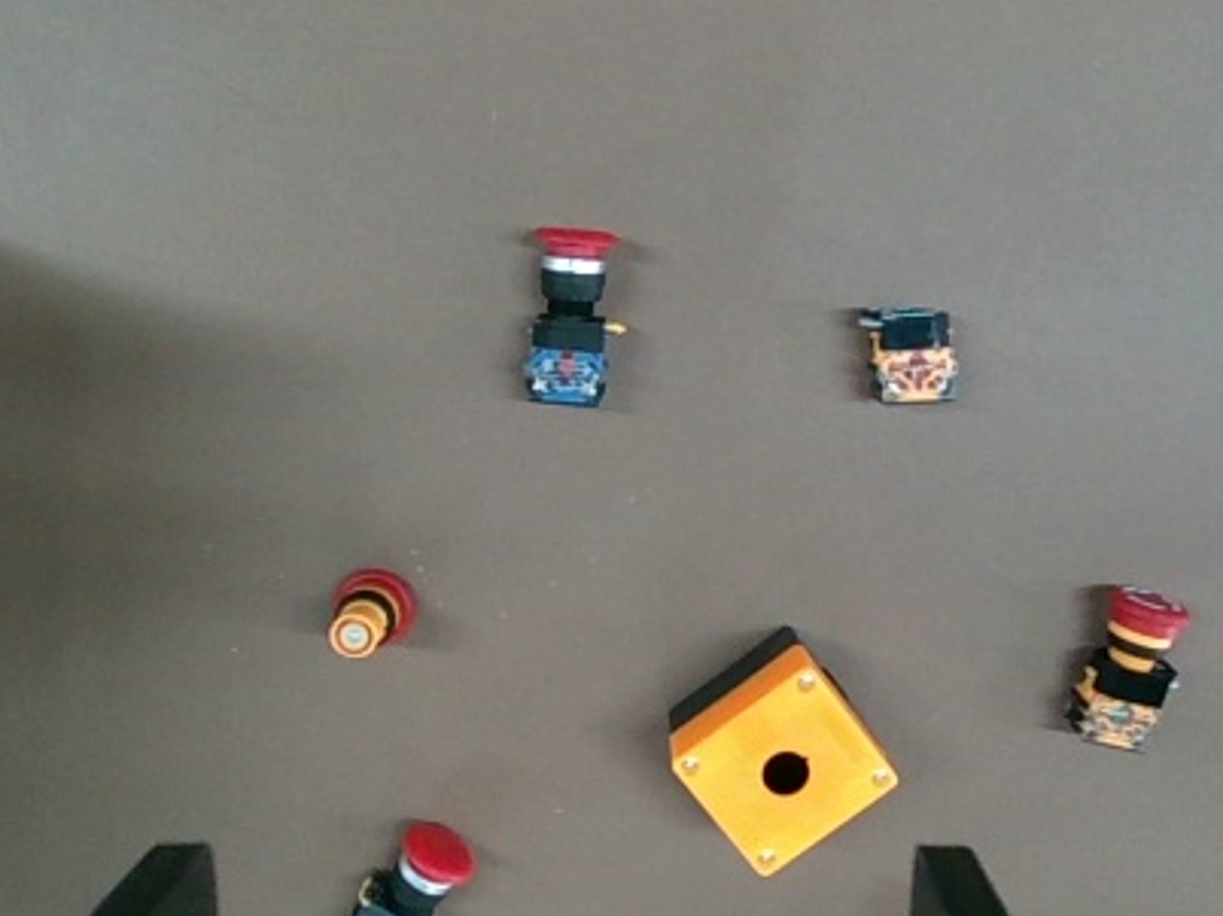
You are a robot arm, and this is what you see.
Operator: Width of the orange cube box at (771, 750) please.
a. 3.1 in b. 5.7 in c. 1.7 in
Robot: a.
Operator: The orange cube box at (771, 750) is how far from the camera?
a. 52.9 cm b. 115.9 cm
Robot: a.
